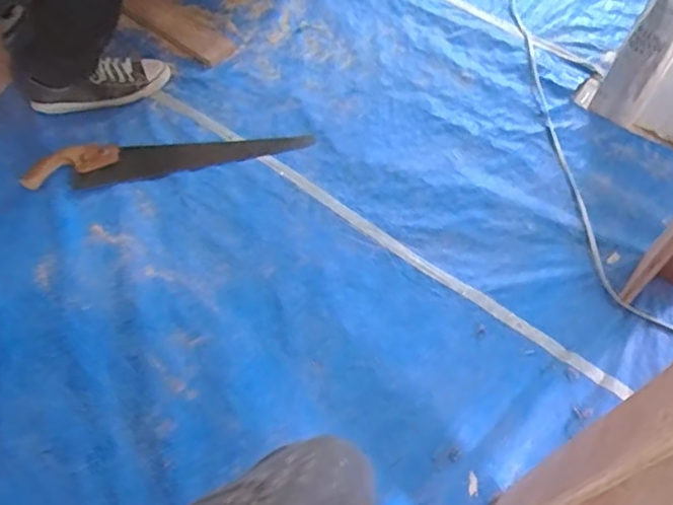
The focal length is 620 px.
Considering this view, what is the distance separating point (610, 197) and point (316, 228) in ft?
1.890

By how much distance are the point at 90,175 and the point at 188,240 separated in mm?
264

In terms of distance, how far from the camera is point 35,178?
114.3 cm

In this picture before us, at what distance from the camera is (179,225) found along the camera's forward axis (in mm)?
1144

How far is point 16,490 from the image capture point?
2.928 ft

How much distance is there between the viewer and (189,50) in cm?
138.7

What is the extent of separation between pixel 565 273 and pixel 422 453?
0.429m

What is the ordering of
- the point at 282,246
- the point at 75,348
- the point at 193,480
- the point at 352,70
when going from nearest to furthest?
1. the point at 193,480
2. the point at 75,348
3. the point at 282,246
4. the point at 352,70

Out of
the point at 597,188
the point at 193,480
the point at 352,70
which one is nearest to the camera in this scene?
the point at 193,480

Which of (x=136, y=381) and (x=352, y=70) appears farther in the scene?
(x=352, y=70)

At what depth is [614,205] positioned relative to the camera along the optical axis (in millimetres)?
1223

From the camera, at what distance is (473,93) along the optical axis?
1.356 meters

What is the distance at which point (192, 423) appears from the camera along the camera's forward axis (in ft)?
3.102

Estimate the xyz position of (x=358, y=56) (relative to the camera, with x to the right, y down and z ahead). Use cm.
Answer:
(4.8, -44.2, 140.2)

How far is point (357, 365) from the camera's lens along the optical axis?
1006 mm

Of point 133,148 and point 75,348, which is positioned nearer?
point 75,348

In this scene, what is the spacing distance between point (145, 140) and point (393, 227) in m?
0.550

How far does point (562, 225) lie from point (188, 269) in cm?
69.4

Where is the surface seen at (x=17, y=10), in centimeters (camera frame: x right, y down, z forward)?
(-62.5, -47.4, 118.4)

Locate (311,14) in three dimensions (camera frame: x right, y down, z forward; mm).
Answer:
(-59, -559, 1457)

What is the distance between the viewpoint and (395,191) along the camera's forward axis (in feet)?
3.900

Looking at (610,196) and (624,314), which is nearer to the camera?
(624,314)

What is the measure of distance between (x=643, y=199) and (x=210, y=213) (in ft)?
2.736
